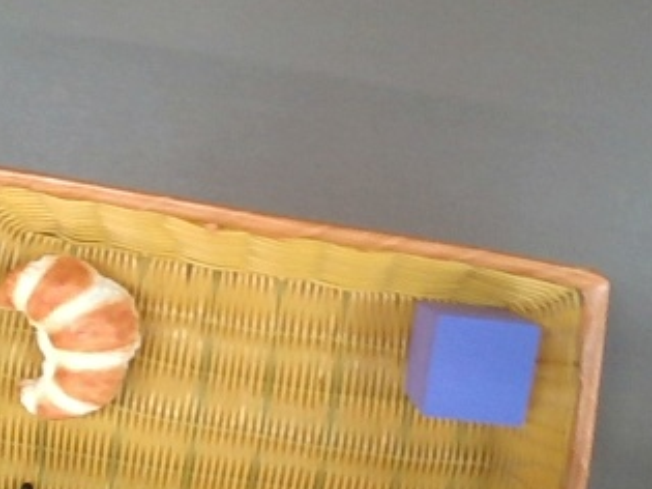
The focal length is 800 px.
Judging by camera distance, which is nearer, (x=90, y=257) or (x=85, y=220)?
(x=85, y=220)

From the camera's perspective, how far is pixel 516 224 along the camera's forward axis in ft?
1.742

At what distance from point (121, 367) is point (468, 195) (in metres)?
0.245

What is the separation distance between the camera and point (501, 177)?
52.9 centimetres

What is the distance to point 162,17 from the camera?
0.510m

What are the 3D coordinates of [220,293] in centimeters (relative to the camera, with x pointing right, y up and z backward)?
(-6.8, -3.1, -51.3)

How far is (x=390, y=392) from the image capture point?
20.54 inches

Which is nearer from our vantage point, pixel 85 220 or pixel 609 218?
pixel 85 220

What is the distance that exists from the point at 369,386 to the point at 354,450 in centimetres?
4.3

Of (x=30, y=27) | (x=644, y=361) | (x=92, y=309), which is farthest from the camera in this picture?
(x=644, y=361)

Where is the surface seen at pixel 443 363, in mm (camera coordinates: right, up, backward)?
(67, -68, -461)

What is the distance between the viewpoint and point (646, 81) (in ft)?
1.754

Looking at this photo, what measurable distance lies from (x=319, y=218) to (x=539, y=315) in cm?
15.0

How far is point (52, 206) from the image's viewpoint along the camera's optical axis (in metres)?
0.463

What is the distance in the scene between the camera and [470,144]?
20.75 inches

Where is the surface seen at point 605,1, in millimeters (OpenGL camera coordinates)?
(179, 156, -531)

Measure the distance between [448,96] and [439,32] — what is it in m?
0.041

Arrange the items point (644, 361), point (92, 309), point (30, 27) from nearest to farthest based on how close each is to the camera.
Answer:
point (92, 309) → point (30, 27) → point (644, 361)

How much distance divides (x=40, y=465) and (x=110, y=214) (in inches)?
7.00

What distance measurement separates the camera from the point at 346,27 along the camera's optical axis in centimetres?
51.9

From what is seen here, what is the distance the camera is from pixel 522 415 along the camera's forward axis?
18.31 inches

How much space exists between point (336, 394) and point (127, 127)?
0.716ft
